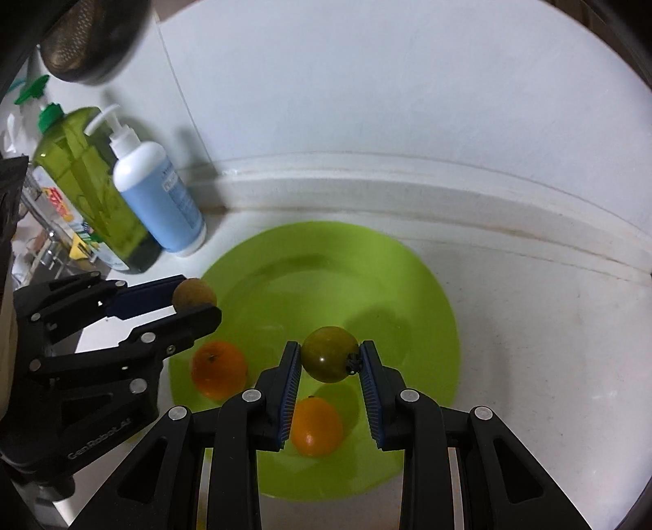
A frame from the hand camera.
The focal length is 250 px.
width (the dark green fruit seen at 327,348) - 2.2 cm
the green plate seen at 293,280 or the orange seen at 318,431 in front - the orange
distance from the dark green fruit seen at 327,348 to the green plate seen at 293,280 - 10.8 cm
